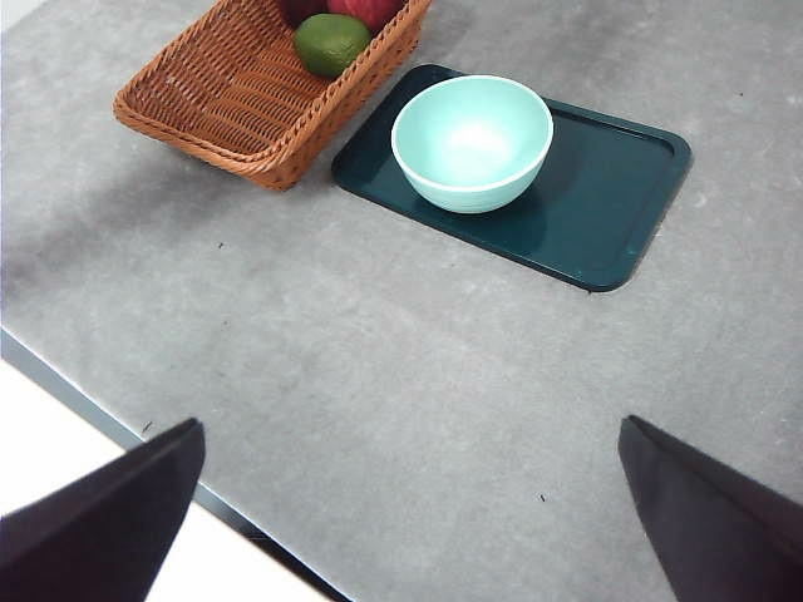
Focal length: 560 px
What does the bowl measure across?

122 mm

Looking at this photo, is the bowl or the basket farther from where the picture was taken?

That's the basket.

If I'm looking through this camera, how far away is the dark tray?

That's 442 mm.

